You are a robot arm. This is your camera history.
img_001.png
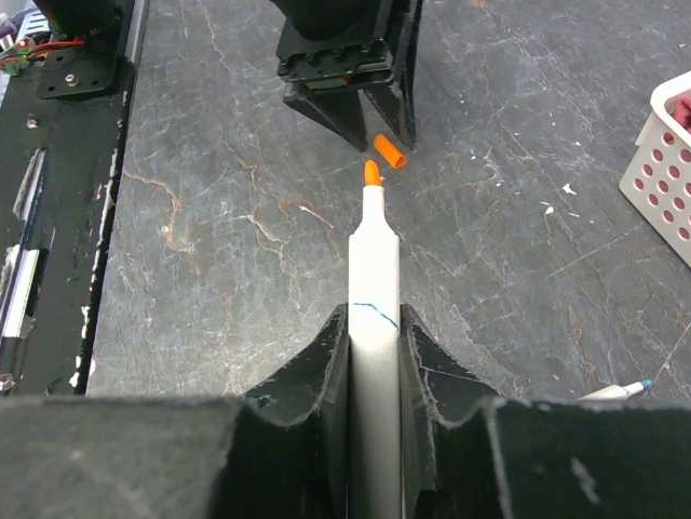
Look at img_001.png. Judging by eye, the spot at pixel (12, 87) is 18.1 in from the camera.
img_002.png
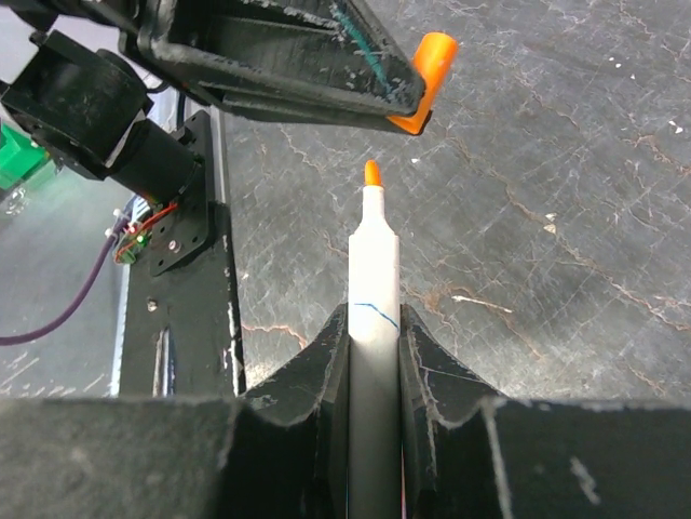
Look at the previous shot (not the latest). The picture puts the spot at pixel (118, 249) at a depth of 14.3 in.
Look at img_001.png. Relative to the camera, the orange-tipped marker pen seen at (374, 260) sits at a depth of 4.6 in.
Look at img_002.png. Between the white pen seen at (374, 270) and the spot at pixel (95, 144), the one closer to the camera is the white pen seen at (374, 270).
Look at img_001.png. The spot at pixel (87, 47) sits 18.2 in from the camera.
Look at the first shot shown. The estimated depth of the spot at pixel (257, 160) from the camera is 15.2 in.
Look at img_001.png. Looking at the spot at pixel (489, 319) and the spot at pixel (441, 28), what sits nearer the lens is the spot at pixel (489, 319).
